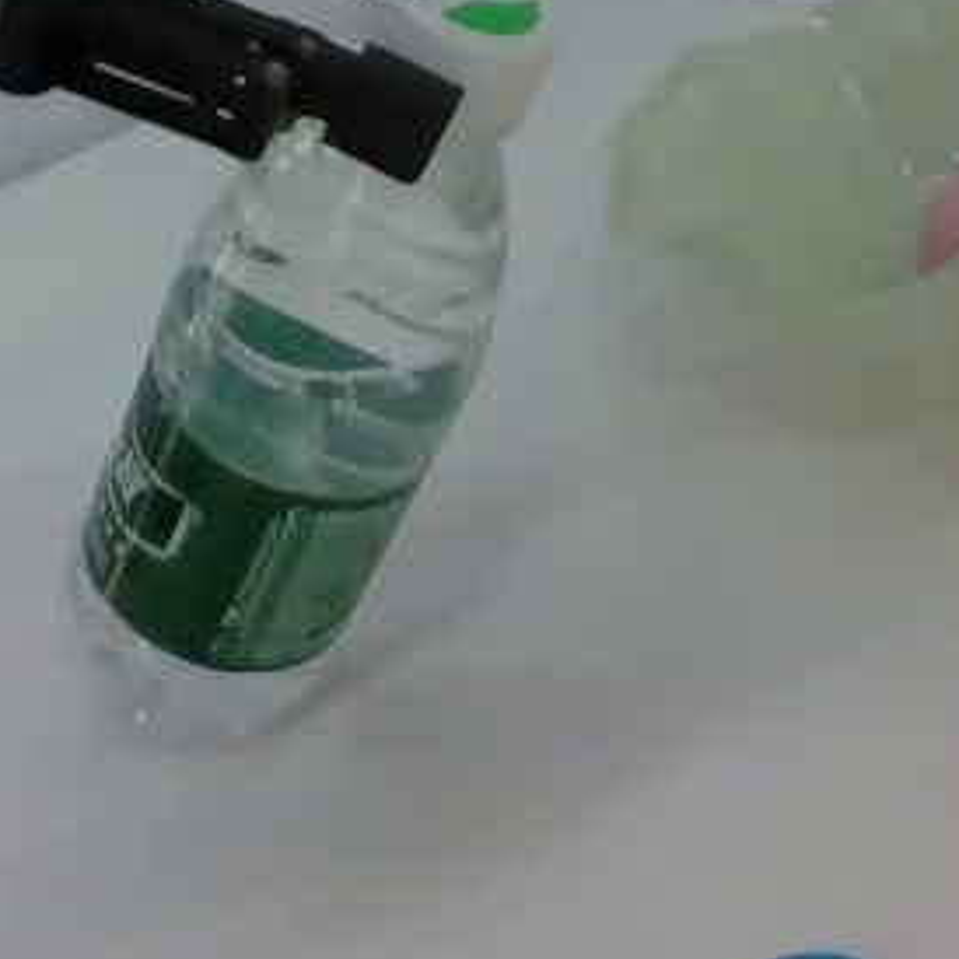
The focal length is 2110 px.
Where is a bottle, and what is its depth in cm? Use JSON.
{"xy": [323, 330], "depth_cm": 36.5}
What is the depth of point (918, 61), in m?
0.59
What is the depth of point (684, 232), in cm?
48.4
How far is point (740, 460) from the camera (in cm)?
49.0
